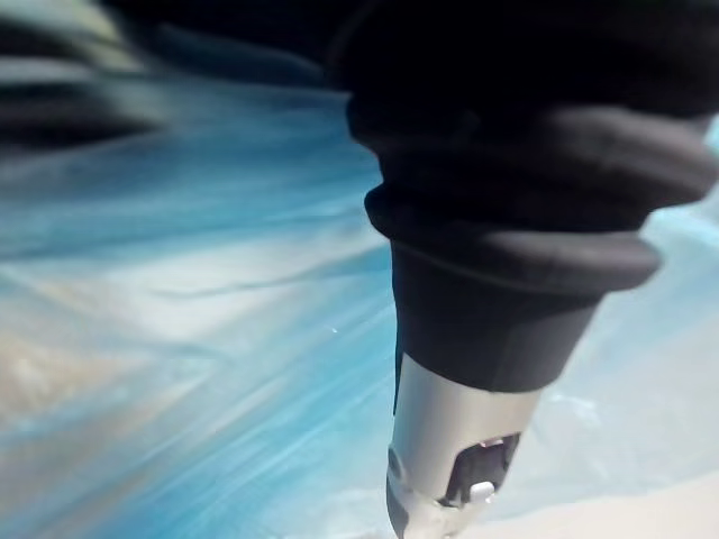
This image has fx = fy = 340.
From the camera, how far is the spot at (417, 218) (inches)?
~2.4 in.

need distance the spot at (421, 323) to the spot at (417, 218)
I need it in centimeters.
~2.1 cm.

